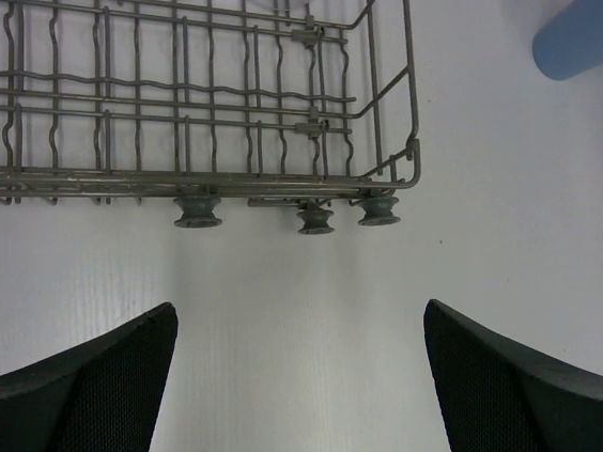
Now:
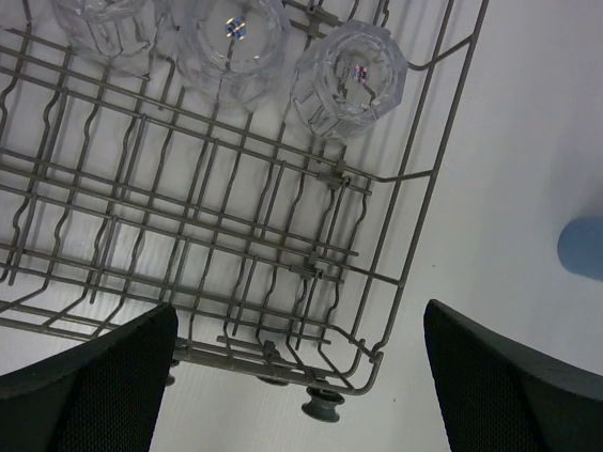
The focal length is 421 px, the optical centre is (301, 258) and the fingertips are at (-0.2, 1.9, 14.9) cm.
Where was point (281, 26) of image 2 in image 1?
out of view
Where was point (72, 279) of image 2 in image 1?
[81, 190]
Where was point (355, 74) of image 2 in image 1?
out of view
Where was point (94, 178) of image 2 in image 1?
[74, 79]
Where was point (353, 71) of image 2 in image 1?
out of view
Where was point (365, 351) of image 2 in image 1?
[398, 156]
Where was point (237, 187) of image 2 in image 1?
[219, 61]
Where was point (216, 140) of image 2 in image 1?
[184, 20]
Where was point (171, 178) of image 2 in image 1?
[151, 66]
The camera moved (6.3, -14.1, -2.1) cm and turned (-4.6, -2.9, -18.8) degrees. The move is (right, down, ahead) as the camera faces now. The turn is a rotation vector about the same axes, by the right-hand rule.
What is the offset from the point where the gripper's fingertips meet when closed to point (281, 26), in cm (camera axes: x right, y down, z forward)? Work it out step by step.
Match in image 1: out of view, so can't triangulate
Estimated depth: about 26.6 cm
Right of the camera: about -1.2 cm
Down from the camera: about -14.9 cm
Offset = (right, down, depth) - fingertips = (-1.2, -14.9, 26.6) - (-0.2, 1.9, 14.9) = (-1.0, -16.8, 11.7) cm
Would closing now pinch that exact spot? no
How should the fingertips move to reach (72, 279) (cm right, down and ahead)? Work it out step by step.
Match in image 1: (81, 190)
Lens distortion: small
Corrected for the turn = (81, 190) rotated by (4.6, 2.9, 18.8) degrees = (141, 93)
Disparity in y = 93 - 279 = -186 px
Pixels from centre = 93 - 258 = -165 px
Depth = (focal length * move down - pixels from centre * move ahead) / disparity = (421 * (-14.1) - (-165) * (-2.1)) / (-186) = (-5936.1 - 346.5) / (-186) = -6282.6 / (-186) = 33.8 cm
Right of the camera: about -18.6 cm
Down from the camera: about 1.7 cm
Offset = (right, down, depth) - fingertips = (-18.6, 1.7, 33.8) - (-0.2, 1.9, 14.9) = (-18.4, -0.2, 18.9) cm
Would closing now pinch that exact spot? no
